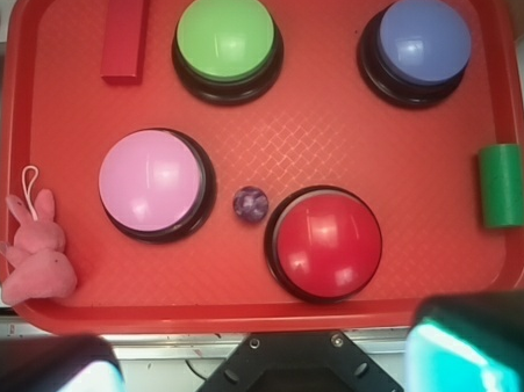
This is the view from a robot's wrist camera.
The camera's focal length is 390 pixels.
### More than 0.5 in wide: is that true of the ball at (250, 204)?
yes

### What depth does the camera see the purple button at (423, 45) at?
11 in

